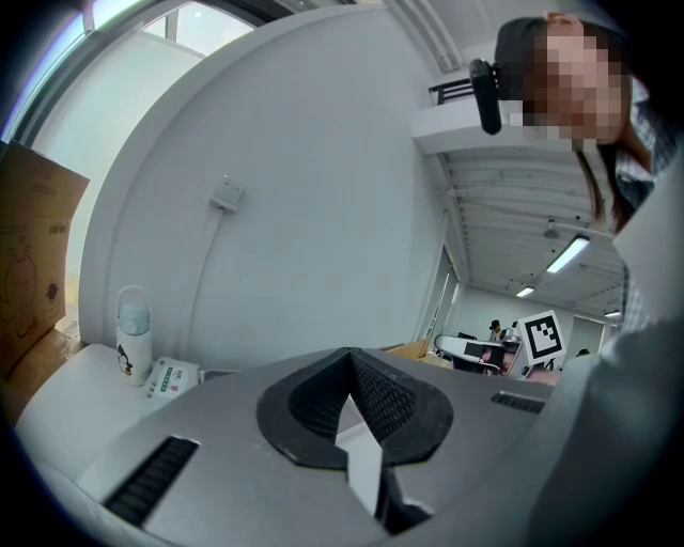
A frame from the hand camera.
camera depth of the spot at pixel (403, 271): 123.3 cm
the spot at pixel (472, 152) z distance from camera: 110.3 cm
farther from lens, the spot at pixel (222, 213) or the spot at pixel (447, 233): The spot at pixel (447, 233)
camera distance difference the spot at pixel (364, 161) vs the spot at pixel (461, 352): 54.9 cm
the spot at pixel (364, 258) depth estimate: 87.5 cm
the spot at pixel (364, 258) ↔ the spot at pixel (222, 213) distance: 68.1 cm
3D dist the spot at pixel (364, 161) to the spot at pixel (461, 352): 88.8 cm
